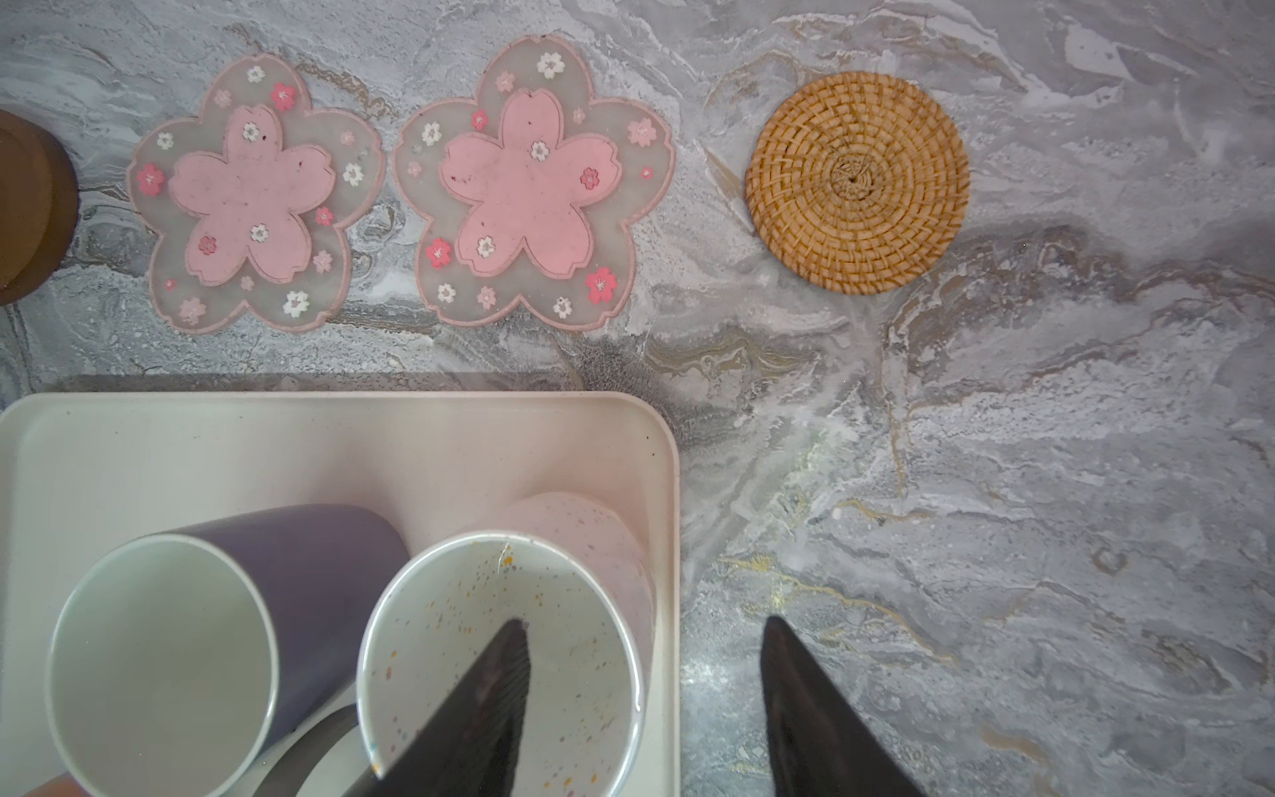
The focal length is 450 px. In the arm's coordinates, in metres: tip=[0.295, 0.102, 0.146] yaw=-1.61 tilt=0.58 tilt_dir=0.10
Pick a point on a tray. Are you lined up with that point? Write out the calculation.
Tray: at (117, 466)
Spot straight below the gripper: (659, 524)
Gap right in the image ≈ -0.303 m
Gap up in the image ≈ 0.025 m
Image right, in the arm's axes = (cos(yaw), sin(yaw)) = (cos(-1.61), sin(-1.61)) = (-0.039, -0.999)
Image up, in the arm's axes = (-sin(yaw), cos(yaw)) = (0.999, -0.039)
Move = gap right × image right + gap up × image up = -0.303 × (-0.039, -0.999) + 0.025 × (0.999, -0.039) = (0.037, 0.302) m
New position = tip + move = (0.295, 0.102) + (0.037, 0.302) = (0.332, 0.404) m
Distance to move = √(0.037² + 0.302²) = 0.304 m
Lined up (within 0.02 m)? 0.304 ≥ 0.02, so no
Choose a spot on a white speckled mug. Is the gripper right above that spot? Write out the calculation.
White speckled mug: at (542, 546)
Spot straight below the gripper: (659, 524)
Gap right in the image ≈ -0.032 m
Gap up in the image ≈ 0.010 m (measured parallel to the ground, though from here the point appears below the landing spot)
Image right, in the arm's axes = (cos(yaw), sin(yaw)) = (cos(-1.61), sin(-1.61)) = (-0.039, -0.999)
Image up, in the arm's axes = (-sin(yaw), cos(yaw)) = (0.999, -0.039)
Move = gap right × image right + gap up × image up = -0.032 × (-0.039, -0.999) + 0.010 × (0.999, -0.039) = (0.011, 0.032) m
New position = tip + move = (0.295, 0.102) + (0.011, 0.032) = (0.306, 0.134) m
Distance to move = √(0.011² + 0.032²) = 0.034 m
Lined up (within 0.02 m)? 0.034 ≥ 0.02, so no
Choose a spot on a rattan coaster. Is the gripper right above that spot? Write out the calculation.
Rattan coaster: at (856, 194)
Spot straight below the gripper: (659, 524)
Gap right in the image ≈ 0.101 m
Gap up in the image ≈ 0.155 m
Image right, in the arm's axes = (cos(yaw), sin(yaw)) = (cos(-1.61), sin(-1.61)) = (-0.039, -0.999)
Image up, in the arm's axes = (-sin(yaw), cos(yaw)) = (0.999, -0.039)
Move = gap right × image right + gap up × image up = 0.101 × (-0.039, -0.999) + 0.155 × (0.999, -0.039) = (0.151, -0.107) m
New position = tip + move = (0.295, 0.102) + (0.151, -0.107) = (0.446, -0.005) m
Distance to move = √(0.151² + (-0.107)²) = 0.185 m
Lined up (within 0.02 m)? 0.185 ≥ 0.02, so no
